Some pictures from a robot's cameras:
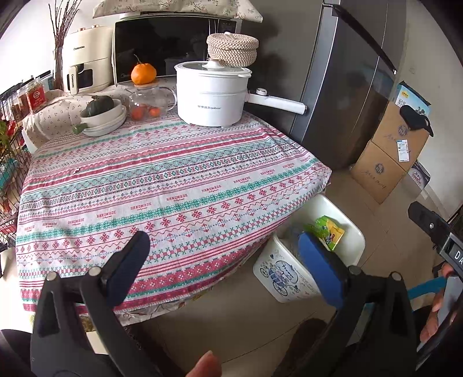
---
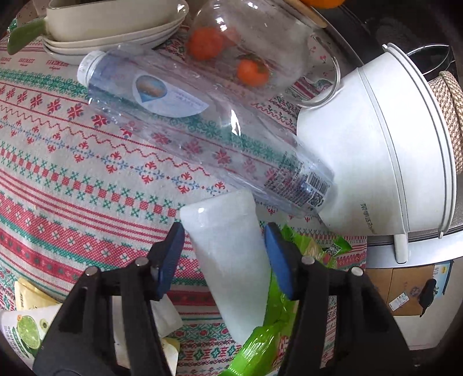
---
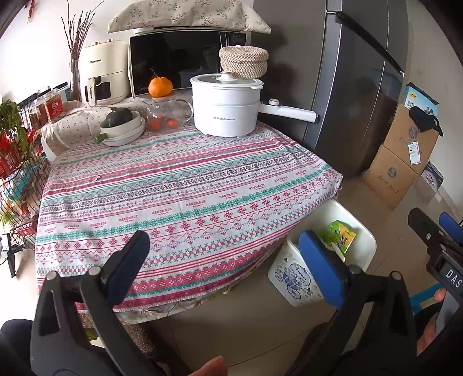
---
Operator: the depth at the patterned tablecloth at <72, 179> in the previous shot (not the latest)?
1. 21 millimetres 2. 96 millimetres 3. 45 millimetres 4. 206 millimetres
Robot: 2
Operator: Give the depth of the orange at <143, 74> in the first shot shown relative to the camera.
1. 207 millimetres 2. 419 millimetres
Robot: 2
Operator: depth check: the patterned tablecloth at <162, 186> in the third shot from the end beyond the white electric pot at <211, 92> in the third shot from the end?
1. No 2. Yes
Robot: 1
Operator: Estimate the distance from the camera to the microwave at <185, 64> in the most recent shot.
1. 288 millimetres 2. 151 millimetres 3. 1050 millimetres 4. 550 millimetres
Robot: 4
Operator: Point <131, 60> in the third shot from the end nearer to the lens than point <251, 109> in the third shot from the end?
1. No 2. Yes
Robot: 2
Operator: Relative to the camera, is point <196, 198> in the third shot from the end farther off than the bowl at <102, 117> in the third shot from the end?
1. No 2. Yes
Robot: 1
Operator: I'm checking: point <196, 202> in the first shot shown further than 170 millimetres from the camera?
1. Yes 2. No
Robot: 1
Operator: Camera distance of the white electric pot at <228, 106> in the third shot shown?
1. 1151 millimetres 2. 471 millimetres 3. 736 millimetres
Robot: 2
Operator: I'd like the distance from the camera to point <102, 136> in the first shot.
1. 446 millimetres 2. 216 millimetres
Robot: 1
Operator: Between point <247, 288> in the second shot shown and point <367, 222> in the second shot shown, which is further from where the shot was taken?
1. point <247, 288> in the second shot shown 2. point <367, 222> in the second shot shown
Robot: 2
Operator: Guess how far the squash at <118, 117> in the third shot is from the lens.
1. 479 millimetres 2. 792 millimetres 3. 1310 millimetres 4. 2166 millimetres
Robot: 1
